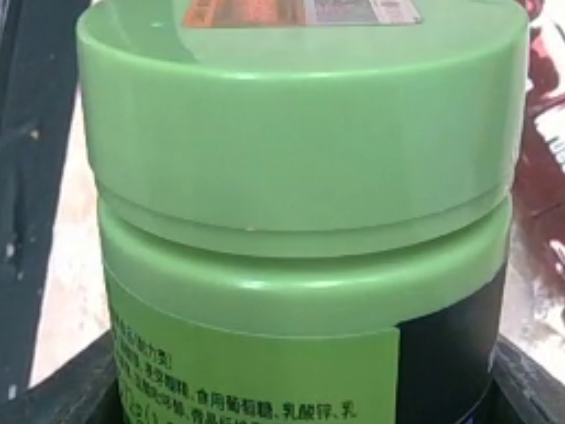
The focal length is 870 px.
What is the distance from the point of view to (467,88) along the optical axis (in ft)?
0.26

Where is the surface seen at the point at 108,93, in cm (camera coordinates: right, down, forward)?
(-1.7, -1.1, 8.4)

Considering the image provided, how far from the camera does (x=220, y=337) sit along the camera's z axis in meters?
0.09

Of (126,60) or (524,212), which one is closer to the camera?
(126,60)

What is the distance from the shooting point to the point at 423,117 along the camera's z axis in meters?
0.08

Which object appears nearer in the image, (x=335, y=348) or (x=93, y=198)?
(x=335, y=348)

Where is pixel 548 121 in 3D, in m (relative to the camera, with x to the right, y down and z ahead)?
(0.084, -0.028, 0.271)

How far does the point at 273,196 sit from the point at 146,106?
0.048ft

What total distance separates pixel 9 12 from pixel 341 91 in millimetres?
290

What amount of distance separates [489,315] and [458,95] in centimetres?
3.0

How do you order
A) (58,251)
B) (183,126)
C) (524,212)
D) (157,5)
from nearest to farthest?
(183,126) → (157,5) → (524,212) → (58,251)

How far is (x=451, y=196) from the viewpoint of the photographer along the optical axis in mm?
84

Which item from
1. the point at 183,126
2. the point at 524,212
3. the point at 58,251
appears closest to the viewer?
the point at 183,126

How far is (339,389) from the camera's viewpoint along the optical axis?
8.9 centimetres

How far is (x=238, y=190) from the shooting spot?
0.262ft

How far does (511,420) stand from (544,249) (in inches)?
6.75

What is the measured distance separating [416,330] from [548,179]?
0.20 meters

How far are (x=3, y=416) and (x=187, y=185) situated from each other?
0.126 feet

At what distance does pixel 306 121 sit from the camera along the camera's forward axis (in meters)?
0.08

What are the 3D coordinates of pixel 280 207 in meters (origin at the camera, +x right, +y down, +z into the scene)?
(0.000, 0.000, 0.080)

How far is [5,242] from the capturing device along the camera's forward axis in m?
0.32

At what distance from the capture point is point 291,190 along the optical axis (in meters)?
0.08
